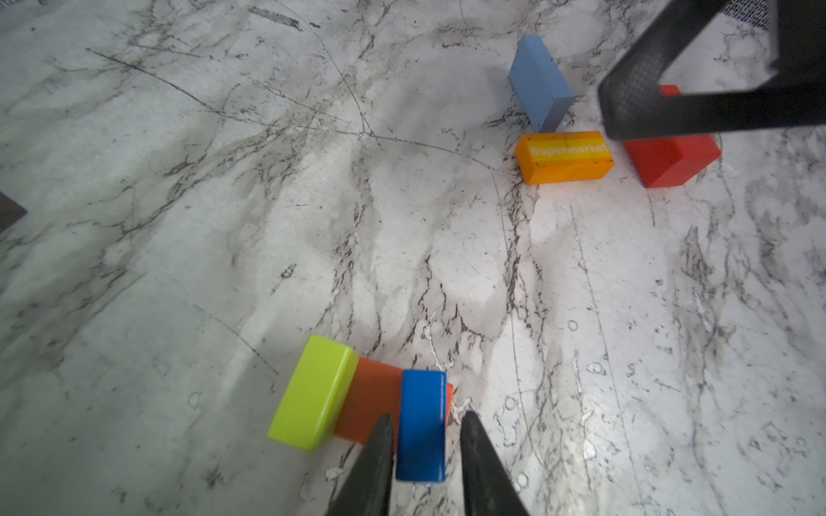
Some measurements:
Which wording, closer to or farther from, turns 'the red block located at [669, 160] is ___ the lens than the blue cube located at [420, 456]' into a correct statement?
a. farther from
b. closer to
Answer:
a
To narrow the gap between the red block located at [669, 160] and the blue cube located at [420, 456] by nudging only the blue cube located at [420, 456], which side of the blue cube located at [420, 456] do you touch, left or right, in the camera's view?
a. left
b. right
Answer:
a
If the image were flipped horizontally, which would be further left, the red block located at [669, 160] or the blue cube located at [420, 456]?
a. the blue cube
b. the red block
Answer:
b
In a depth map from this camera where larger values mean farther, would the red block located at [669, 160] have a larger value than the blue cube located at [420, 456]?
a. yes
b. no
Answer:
a
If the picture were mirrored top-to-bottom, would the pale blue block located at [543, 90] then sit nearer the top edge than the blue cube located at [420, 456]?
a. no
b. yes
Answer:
a
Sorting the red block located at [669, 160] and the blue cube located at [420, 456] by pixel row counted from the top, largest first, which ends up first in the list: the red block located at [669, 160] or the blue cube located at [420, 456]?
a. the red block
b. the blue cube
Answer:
b
